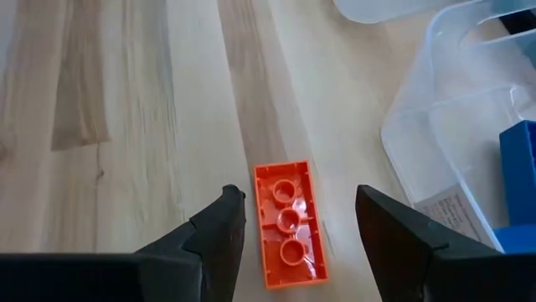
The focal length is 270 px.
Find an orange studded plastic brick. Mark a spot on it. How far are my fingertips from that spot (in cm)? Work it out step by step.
Where the fingertips would meet: pixel (299, 200), depth ~ 10.9 cm
Orange studded plastic brick: pixel (291, 238), depth ~ 14.1 cm
Forward = object depth - fingertip depth = 14.1 - 10.9 = 3.2 cm
Right of the fingertips ~ -0.1 cm
Down from the fingertips ~ 2.5 cm
Total distance = sqrt(forward**2 + right**2 + down**2) = sqrt(3.2**2 + (-0.1)**2 + 2.5**2) = 4.1 cm
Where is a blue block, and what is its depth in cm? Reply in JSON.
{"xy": [517, 137], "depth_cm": 15.8}
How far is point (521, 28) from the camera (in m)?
0.211
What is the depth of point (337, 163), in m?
0.179
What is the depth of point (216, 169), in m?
0.179
